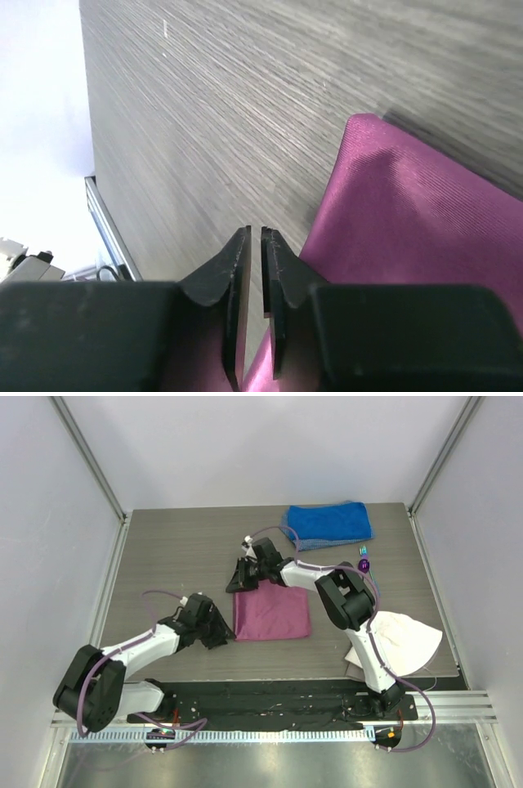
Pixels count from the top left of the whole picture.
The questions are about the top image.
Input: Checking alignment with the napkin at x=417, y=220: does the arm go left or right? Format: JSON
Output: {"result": "right"}
